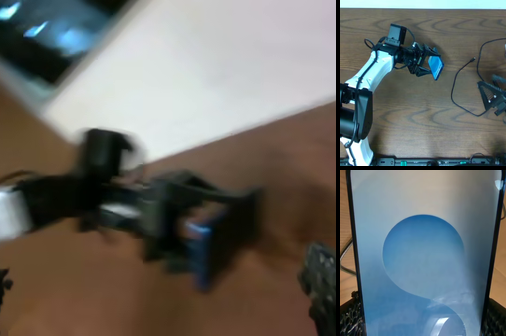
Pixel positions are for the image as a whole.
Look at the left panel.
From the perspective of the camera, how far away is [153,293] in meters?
0.552

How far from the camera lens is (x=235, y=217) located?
0.320 m

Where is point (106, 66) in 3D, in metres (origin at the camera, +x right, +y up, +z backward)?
(-0.155, 0.252, -0.739)

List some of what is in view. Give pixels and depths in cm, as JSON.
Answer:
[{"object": "phone", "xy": [197, 244], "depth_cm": 27.2}]

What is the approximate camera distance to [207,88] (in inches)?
26.52

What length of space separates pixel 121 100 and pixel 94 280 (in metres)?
0.465

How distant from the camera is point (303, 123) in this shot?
58.2 cm

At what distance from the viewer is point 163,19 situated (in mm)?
586

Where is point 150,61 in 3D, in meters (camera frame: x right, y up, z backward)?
(-0.040, 0.239, -0.675)

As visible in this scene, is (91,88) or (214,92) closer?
(214,92)

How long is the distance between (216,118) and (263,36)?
224mm

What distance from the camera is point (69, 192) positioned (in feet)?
1.139

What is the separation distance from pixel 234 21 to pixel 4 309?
0.952 m

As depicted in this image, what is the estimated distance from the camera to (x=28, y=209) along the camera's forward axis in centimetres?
31.8

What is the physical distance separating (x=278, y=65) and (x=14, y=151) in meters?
0.801

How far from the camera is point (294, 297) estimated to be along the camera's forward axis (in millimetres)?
388

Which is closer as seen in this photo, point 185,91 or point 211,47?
point 211,47

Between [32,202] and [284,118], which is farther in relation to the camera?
[284,118]
